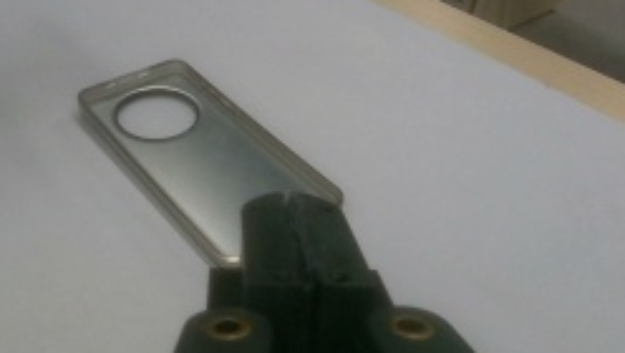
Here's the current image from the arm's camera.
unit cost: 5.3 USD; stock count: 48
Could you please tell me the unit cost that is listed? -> 5.3 USD
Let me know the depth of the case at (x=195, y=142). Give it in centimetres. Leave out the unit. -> 32.4
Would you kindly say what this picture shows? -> The picture shows a dark gripper in front of a translucent phone case lying on a white surface.
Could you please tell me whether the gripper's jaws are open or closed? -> The gripper's jaws appear to be closed.
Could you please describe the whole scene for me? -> A clear, greyish phone case with a round camera cutout lies on a white surface. The dark jaws of a gripper reach in from the bottom of the view, in front of one end of the case. A light wood-coloured edge is visible in the upper right corner.
